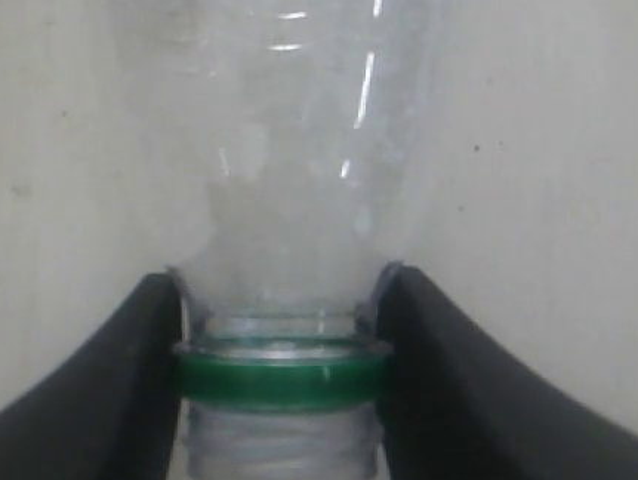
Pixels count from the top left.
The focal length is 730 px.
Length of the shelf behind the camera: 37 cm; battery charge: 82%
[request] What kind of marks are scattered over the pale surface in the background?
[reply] Small dark specks
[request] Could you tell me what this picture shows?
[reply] A clear plastic bottle with a green ring around its neck sits between two dark gripper fingers against a pale, speckled surface.
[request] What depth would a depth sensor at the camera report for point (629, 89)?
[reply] 14.8 cm
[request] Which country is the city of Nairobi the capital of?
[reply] Kenya
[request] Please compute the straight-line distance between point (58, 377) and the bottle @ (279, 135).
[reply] 6.5 cm
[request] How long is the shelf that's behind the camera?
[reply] 37 cm
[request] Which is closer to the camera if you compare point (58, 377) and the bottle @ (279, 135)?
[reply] point (58, 377)
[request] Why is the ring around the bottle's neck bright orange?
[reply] It's actually green, not orange.
